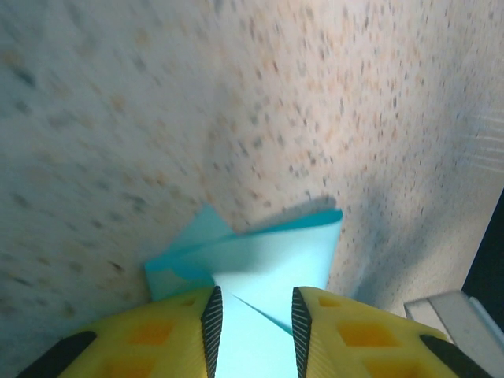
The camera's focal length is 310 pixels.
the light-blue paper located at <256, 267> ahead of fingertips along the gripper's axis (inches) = 0.5
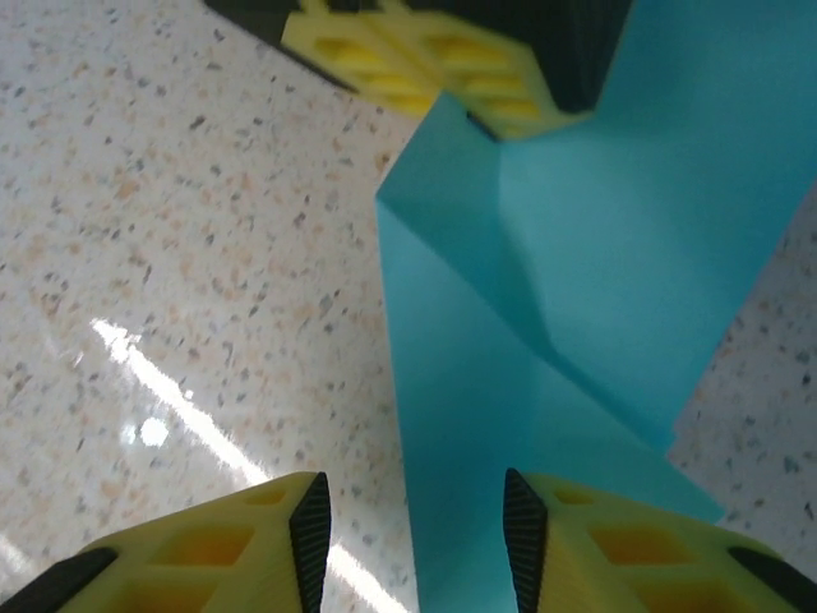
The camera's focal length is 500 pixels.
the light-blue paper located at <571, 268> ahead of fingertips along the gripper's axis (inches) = 1.8
